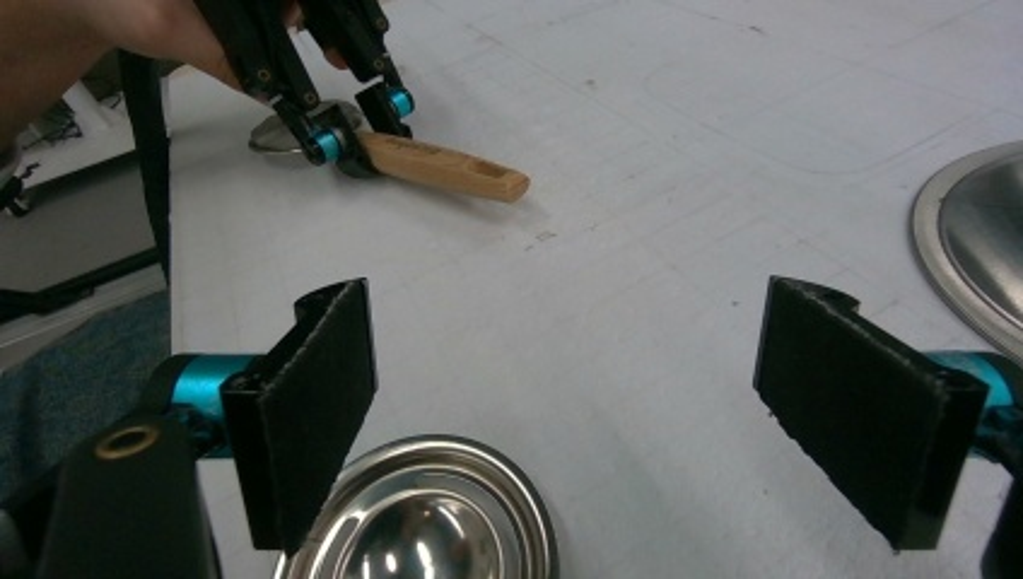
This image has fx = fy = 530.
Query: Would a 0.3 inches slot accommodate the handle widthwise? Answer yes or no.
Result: No.
